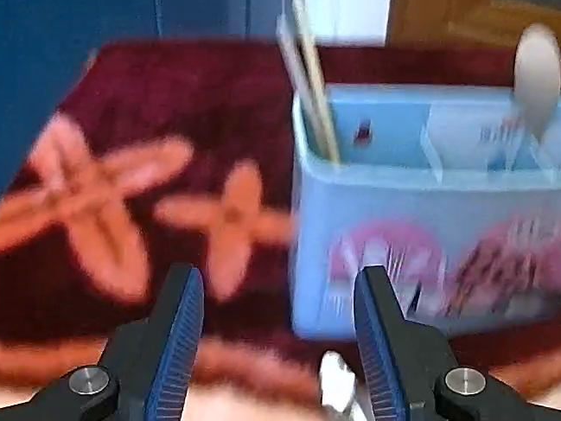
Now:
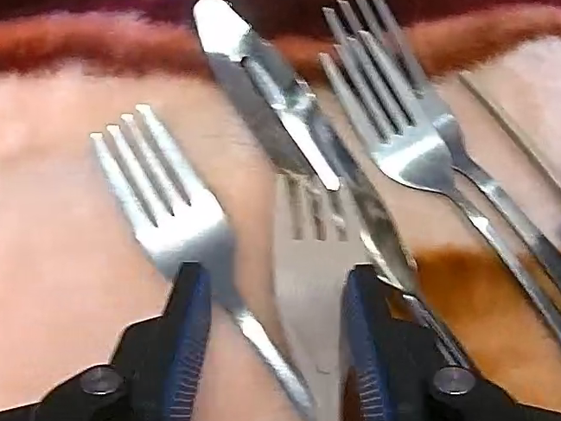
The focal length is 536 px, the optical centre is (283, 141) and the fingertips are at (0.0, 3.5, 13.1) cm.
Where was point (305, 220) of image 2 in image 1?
out of view
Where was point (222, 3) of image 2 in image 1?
[339, 359]
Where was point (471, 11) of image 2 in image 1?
[520, 362]
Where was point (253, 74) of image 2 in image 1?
out of view
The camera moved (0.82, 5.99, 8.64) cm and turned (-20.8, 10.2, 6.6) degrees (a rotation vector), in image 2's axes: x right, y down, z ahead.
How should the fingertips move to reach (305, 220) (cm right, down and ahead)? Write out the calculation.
Match in image 1: out of view, so can't triangulate
Depth by eye ~ 14.1 cm
Right of the camera = (x - centre x) * depth / focal length = (305 - 283) * 14.1 / 536 = 0.6 cm
Down from the camera = (y - centre y) * depth / focal length = (220 - 141) * 14.1 / 536 = 2.1 cm
From the fingertips = (right, down, depth) - fingertips = (0.6, 2.1, 14.1) - (0.0, 3.5, 13.1) = (0.6, -1.4, 1.0) cm
Between the fingers? maybe
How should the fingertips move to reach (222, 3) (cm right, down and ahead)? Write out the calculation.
Match in image 1: (339, 359)
Lens distortion: too large to triangulate
Depth by eye ~ 17.9 cm
Right of the camera ~ -2.1 cm
Down from the camera ~ -4.8 cm
From the fingertips = (right, down, depth) - fingertips = (-2.1, -4.8, 17.9) - (0.0, 3.5, 13.1) = (-2.1, -8.3, 4.8) cm
Between the fingers? no
